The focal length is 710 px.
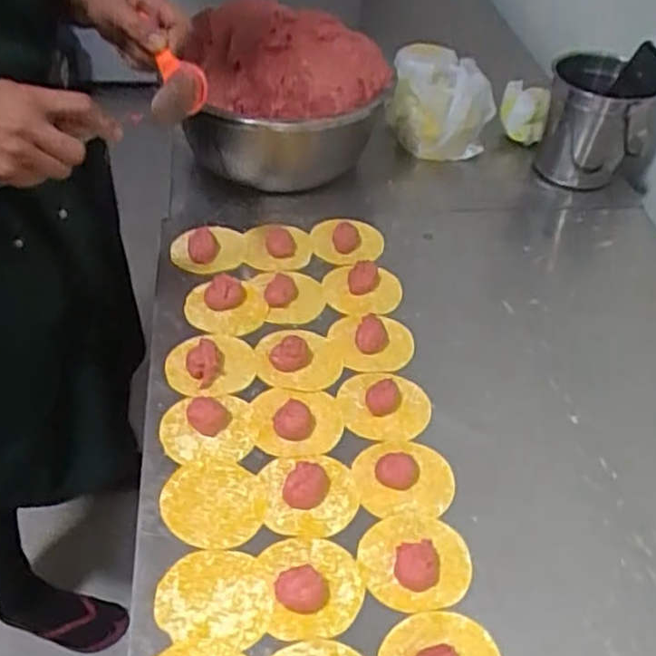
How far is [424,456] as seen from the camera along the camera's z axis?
0.631 metres

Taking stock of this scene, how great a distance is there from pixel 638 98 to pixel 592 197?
4.95 inches

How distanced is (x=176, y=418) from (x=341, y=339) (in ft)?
0.603

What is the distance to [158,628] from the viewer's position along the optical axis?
1.646 feet

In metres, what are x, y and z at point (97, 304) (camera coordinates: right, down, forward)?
(-0.269, -0.027, 0.819)

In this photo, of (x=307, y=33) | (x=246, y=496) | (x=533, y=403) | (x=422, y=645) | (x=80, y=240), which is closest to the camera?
(x=422, y=645)

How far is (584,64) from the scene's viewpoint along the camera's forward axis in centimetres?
87.9

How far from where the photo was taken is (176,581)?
52.9 cm

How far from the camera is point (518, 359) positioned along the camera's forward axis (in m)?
0.736

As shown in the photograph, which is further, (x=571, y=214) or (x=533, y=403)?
(x=571, y=214)

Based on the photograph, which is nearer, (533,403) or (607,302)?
(533,403)

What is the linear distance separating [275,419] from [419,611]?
204 mm

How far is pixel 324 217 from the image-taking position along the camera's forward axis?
0.857 meters

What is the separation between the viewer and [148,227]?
38.17 inches

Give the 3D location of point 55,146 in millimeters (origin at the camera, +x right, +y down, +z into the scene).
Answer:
(-216, -144, 560)

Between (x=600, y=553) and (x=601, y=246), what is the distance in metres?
0.411

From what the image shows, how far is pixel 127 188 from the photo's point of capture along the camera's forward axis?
0.924m

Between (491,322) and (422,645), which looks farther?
(491,322)

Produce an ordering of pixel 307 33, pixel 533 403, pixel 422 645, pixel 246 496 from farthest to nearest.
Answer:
1. pixel 307 33
2. pixel 533 403
3. pixel 246 496
4. pixel 422 645

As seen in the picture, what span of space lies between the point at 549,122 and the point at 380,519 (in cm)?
58.9

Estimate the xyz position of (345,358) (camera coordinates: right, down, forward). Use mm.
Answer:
(17, 30, 700)

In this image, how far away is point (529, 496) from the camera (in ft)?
1.983

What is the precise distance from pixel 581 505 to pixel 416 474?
5.48 inches
